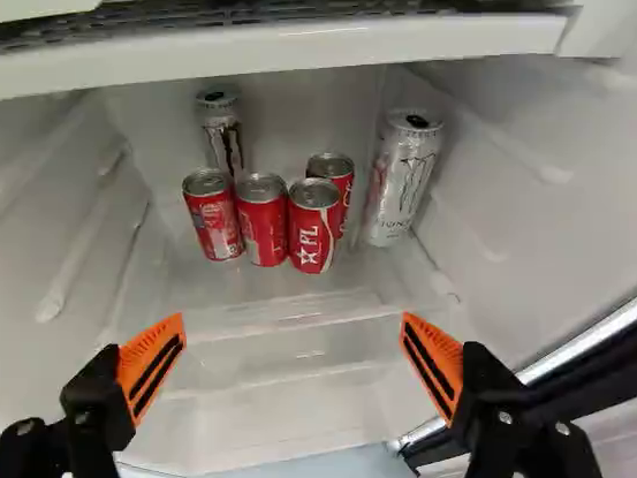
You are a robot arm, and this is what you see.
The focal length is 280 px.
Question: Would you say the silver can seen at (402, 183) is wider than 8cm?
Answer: No.

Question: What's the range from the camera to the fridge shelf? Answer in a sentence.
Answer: The distance between the lens and the fridge shelf is 51.4cm.

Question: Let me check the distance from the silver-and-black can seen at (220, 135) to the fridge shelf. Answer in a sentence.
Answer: The estimated distance from the fridge shelf to the silver-and-black can seen at (220, 135) is 31.1cm.

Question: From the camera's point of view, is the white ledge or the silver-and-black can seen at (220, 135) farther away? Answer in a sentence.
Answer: Looking at the silver-and-black can seen at (220, 135) and the white ledge, the one further back is the silver-and-black can.

